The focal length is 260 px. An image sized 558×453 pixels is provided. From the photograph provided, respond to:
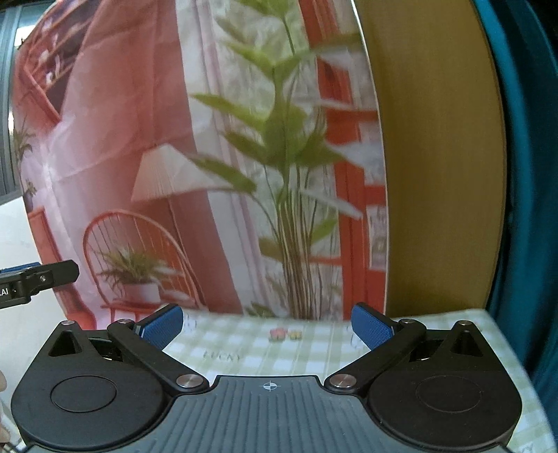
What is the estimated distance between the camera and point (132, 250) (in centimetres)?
69.5

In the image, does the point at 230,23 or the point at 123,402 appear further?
the point at 230,23

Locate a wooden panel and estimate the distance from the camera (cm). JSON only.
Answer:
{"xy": [436, 157], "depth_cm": 45.3}

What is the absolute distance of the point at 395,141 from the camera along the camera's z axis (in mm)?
470

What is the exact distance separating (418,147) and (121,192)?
2.398ft

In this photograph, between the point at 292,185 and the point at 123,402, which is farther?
the point at 292,185

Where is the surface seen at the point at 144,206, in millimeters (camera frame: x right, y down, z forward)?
(-316, -96, 619)

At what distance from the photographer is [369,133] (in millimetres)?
456

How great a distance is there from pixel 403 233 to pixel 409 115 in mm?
266

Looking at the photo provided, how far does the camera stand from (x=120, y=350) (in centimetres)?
7.1

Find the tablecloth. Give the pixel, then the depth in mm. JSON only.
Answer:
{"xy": [279, 351], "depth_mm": 535}

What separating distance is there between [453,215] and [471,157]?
0.140 metres

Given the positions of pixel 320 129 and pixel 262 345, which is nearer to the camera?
pixel 320 129

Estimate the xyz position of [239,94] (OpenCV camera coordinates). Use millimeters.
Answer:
(-56, -307, 474)

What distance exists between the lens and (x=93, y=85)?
496mm

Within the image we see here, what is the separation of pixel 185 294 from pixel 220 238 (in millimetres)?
249

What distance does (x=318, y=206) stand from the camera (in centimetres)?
54.1

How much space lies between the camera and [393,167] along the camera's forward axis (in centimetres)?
49.0

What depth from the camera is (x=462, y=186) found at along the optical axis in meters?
0.446
